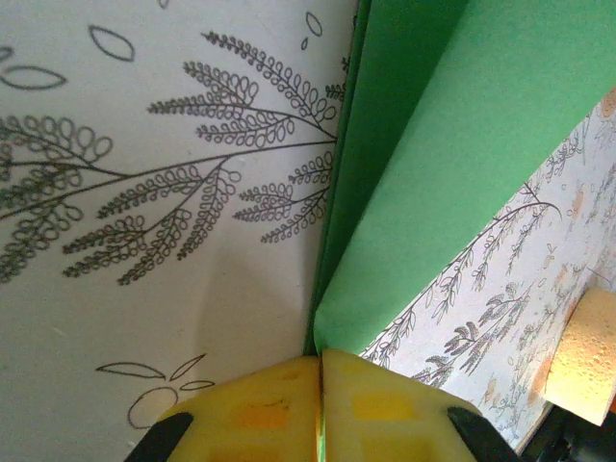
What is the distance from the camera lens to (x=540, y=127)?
0.07m

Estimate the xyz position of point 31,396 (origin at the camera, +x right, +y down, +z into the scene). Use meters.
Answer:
(-0.040, 0.023, 0.052)

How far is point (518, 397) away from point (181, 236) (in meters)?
0.26

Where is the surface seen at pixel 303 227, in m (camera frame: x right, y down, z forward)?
(-0.002, -0.001, 0.078)

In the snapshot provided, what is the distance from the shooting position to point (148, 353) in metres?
0.06

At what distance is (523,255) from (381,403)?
0.447 ft

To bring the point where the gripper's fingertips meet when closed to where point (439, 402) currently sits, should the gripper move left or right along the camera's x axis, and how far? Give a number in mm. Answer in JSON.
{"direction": "right", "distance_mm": 21}

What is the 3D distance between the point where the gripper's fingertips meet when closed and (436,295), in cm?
5.3

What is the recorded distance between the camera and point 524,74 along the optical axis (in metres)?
0.06

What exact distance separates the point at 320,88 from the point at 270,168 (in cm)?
1.9

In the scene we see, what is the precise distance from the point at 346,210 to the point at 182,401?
0.05m

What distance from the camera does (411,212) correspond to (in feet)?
0.25

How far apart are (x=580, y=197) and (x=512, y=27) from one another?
20.0 cm

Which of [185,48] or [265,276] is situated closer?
[185,48]

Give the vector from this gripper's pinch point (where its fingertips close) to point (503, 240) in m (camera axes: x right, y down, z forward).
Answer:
(0.077, -0.031, 0.060)

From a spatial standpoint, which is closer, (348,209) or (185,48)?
(185,48)

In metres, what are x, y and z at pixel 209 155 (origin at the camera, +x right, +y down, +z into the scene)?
(-0.017, -0.012, 0.061)

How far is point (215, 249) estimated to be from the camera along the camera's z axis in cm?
6.6

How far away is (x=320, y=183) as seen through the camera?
0.08 meters

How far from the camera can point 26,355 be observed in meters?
0.05

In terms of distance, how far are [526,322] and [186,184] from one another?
0.694 feet

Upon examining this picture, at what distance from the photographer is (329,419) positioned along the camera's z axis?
61 millimetres

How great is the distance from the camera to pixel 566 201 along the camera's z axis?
19.8 cm

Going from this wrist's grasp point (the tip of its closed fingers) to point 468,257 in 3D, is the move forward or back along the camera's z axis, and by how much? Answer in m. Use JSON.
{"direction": "forward", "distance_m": 0.042}
